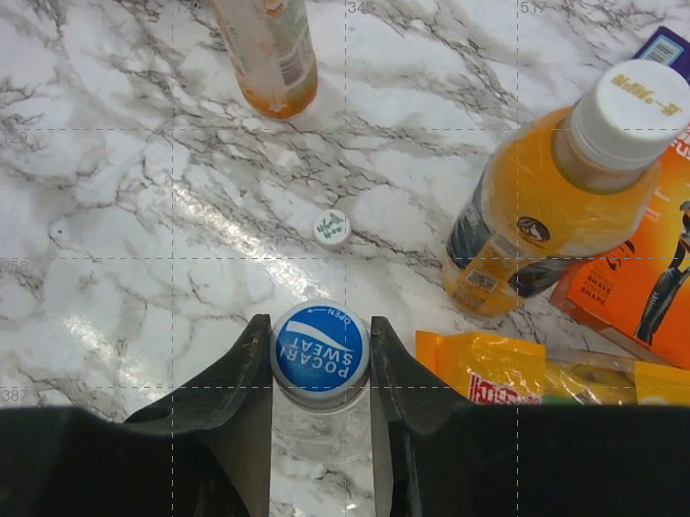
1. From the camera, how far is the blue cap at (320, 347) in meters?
Approximately 0.125 m.
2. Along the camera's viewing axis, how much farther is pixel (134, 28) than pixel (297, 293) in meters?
By about 0.074 m.
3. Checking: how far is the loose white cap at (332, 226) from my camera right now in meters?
Its depth is about 0.350 m.
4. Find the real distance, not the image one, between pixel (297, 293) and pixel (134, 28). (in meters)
It's about 0.296 m.
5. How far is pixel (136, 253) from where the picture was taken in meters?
Looks like 0.363 m.
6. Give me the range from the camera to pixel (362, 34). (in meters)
0.411 m from the camera.
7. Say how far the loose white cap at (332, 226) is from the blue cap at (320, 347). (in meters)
I get 0.230 m.
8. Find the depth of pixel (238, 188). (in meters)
The depth is 0.375 m.
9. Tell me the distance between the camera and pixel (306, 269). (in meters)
Estimated at 0.354 m.
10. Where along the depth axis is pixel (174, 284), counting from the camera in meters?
About 0.355 m.
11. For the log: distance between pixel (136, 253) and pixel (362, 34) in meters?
The distance is about 0.272 m.
